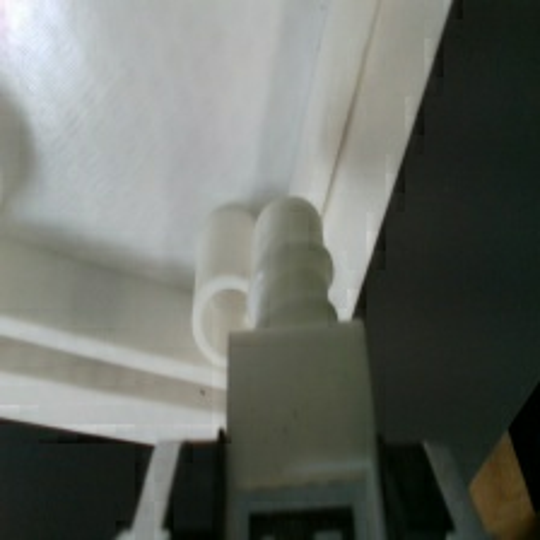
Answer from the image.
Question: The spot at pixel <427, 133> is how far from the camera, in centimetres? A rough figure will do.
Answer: It's about 16 centimetres away.

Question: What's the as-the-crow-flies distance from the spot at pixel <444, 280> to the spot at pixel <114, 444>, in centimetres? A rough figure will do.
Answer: Just about 20 centimetres.

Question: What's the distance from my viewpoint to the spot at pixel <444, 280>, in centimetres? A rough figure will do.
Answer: 20 centimetres.

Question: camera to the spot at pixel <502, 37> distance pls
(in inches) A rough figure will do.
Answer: The spot at pixel <502, 37> sits about 6 inches away.

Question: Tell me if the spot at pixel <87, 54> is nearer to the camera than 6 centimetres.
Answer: no

